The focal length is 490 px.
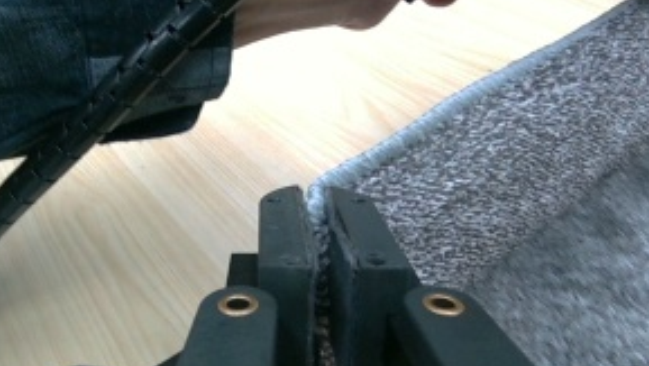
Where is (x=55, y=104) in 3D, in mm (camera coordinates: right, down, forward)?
(-82, -24, 140)

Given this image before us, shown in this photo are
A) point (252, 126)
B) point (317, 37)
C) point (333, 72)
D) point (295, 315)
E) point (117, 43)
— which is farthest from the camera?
point (317, 37)

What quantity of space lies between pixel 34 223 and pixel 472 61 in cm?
30.9

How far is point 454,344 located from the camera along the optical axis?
0.211 ft

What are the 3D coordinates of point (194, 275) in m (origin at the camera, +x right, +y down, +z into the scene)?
(-0.062, 0.044, 0.225)

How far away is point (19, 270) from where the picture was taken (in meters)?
0.22

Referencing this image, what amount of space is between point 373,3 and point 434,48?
213 millimetres

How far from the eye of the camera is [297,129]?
30.6 centimetres

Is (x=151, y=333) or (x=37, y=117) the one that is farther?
(x=151, y=333)

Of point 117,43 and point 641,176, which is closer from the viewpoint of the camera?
point 117,43

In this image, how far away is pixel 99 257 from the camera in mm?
228

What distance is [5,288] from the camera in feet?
0.69

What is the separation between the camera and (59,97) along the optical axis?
140 mm

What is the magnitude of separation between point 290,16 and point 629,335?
19.1 centimetres

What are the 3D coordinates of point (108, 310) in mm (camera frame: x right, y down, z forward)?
(-97, 58, 208)

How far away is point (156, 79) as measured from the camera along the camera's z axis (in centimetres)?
14.1

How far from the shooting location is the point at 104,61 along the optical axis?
0.460 ft

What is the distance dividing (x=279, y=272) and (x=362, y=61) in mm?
303

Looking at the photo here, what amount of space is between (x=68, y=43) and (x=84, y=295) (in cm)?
12.7

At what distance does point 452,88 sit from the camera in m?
0.34

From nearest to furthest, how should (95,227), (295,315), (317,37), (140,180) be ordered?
(295,315) → (95,227) → (140,180) → (317,37)

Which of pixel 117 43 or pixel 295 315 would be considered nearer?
pixel 295 315

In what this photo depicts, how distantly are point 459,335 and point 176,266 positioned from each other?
0.19 meters
